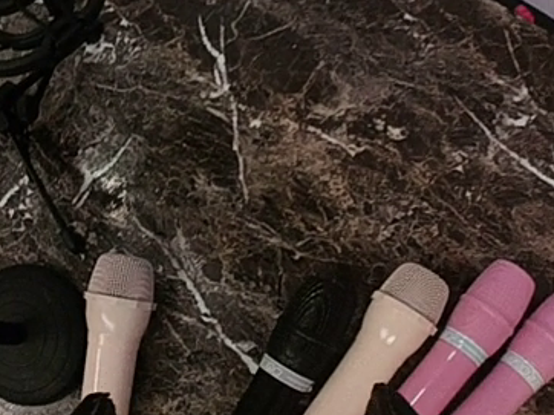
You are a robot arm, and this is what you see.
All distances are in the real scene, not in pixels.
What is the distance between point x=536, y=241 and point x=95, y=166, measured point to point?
35.0 cm.
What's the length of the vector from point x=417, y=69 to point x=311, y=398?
26.6 cm.
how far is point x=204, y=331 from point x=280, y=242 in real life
8.4 cm.
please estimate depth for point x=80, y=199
39.1 cm.
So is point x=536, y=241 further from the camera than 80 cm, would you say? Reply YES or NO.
NO.
